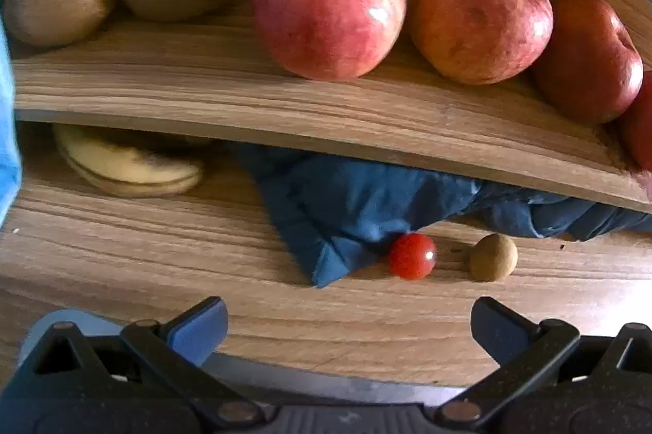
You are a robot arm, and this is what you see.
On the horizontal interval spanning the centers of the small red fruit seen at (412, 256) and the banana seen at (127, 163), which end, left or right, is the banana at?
left

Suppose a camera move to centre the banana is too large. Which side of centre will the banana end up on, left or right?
right

